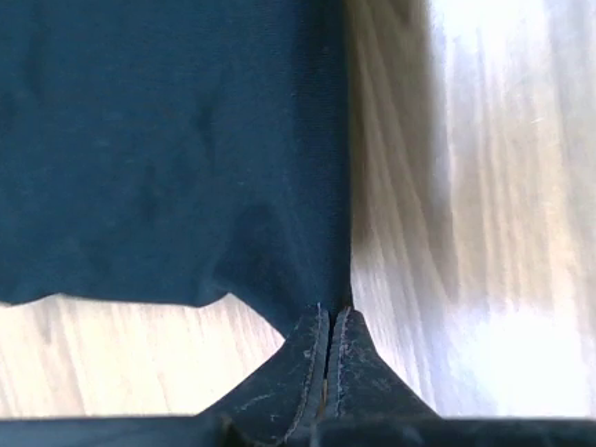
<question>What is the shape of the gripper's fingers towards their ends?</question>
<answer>Tapered to a narrow tip</answer>
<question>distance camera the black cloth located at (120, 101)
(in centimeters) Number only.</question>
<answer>22.6</answer>
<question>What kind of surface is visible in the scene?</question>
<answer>The surface is light-coloured with a wood-grain pattern.</answer>
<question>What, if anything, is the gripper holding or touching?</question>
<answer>The gripper is pinching the corner of a dark piece of fabric.</answer>
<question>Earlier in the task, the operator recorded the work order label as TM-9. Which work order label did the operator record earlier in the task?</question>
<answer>The operator recorded the work order label TM-9.</answer>
